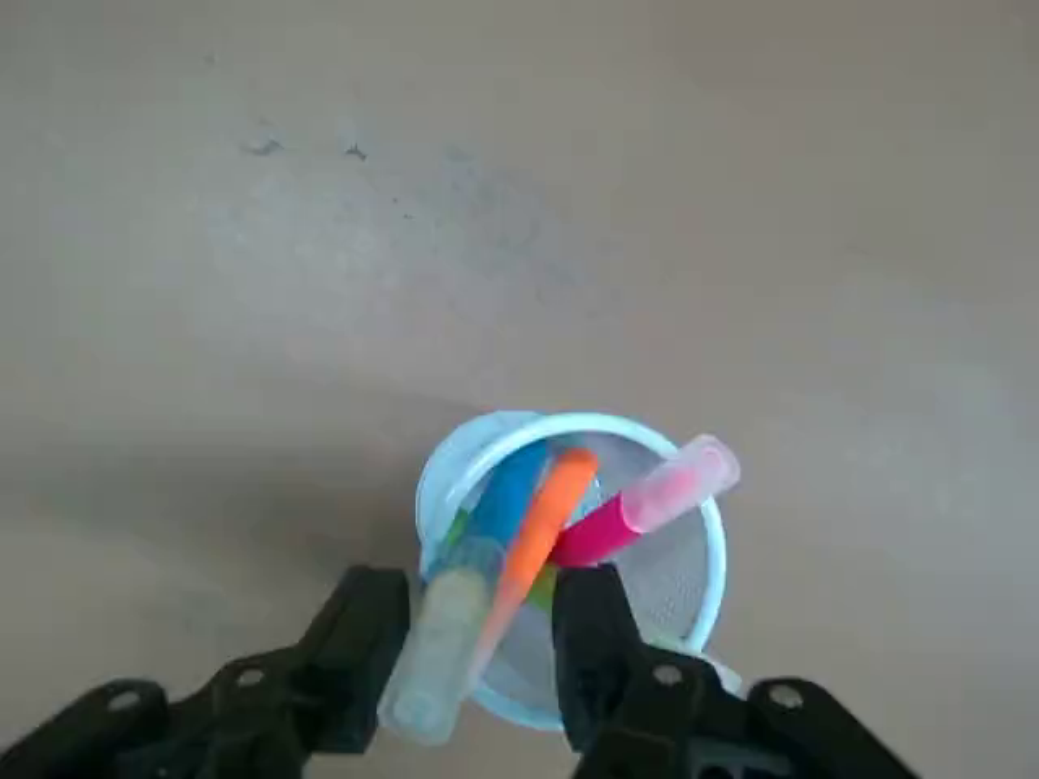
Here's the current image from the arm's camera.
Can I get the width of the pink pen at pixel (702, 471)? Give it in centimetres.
1.6 cm

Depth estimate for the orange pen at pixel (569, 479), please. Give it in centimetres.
19.3 cm

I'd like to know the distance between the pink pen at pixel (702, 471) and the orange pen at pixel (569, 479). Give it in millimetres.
40 mm

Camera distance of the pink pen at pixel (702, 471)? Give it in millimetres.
187 mm

